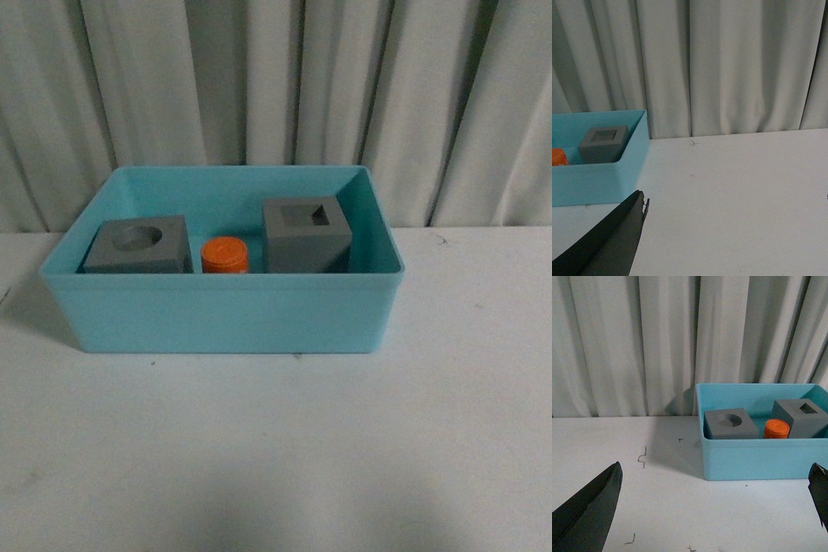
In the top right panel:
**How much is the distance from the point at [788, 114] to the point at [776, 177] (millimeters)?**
Approx. 230 mm.

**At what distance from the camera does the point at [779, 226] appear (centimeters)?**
Approx. 38.6 cm.

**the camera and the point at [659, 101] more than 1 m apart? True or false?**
False.

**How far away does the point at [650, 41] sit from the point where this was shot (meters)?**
Approx. 0.525 m.

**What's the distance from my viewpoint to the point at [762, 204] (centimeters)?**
Approx. 43.2 cm.

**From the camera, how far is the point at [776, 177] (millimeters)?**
Approx. 497 mm.

